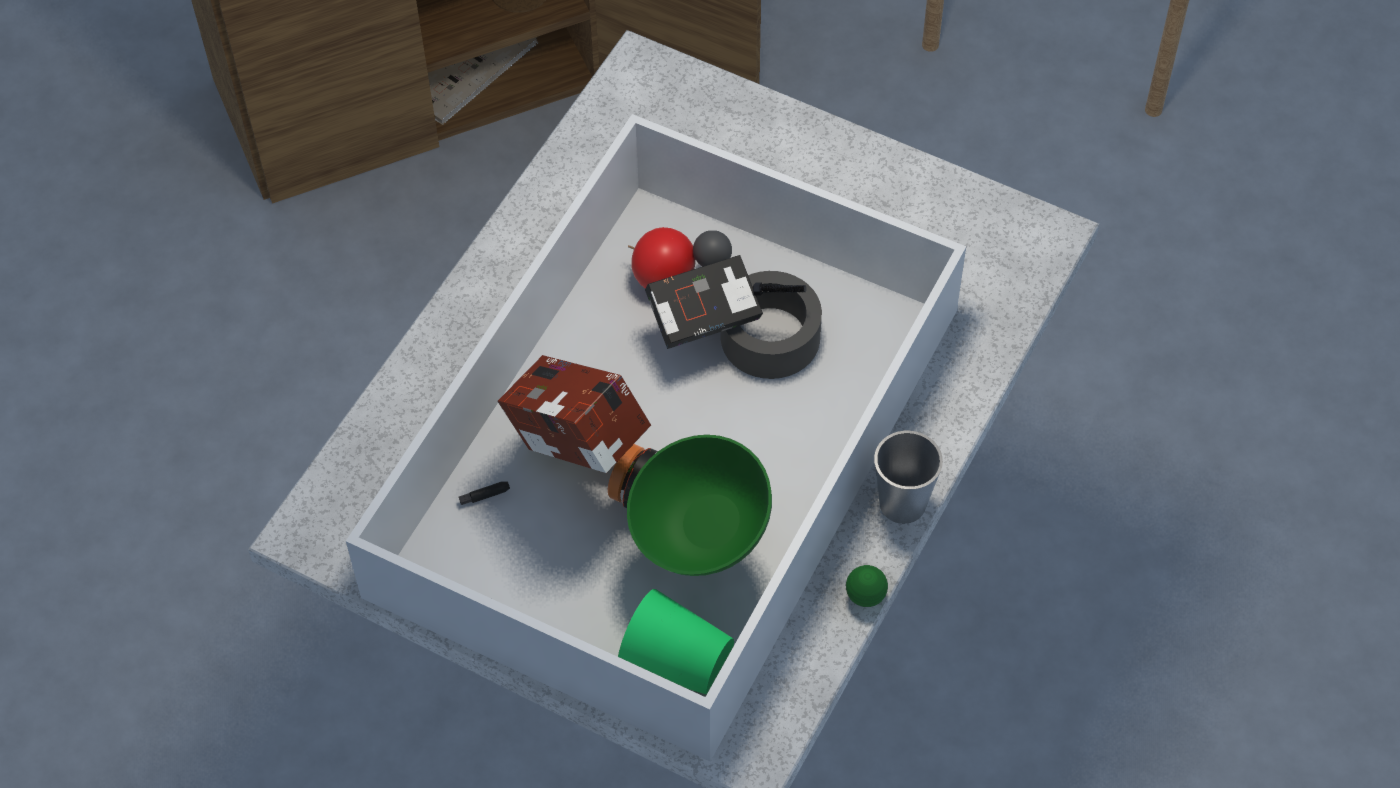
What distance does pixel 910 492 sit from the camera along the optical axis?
2.409 m

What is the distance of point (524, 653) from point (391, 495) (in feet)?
0.679

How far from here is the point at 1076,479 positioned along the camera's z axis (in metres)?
3.489

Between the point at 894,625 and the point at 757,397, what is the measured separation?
88.9cm

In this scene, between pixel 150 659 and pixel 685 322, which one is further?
pixel 150 659

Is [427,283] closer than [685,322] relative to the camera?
No

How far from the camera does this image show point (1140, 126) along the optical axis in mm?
3842

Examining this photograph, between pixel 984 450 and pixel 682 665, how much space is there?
128.7 centimetres

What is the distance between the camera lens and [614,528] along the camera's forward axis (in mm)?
2478

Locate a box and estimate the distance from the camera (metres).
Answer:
(574, 413), 2.334 metres

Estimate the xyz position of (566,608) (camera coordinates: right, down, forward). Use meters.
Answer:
(-0.136, 0.218, 2.428)

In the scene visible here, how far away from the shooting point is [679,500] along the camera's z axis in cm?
241.8

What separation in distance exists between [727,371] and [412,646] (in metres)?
0.961

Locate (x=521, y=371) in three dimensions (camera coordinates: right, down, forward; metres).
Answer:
(-0.193, -0.024, 2.583)

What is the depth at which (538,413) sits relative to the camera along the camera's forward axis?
93.13 inches

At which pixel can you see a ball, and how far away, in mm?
(711, 247), 2580 mm

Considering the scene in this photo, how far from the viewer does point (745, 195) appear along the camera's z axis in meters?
2.627

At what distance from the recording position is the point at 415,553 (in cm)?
246.4

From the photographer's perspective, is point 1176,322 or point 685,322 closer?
point 685,322
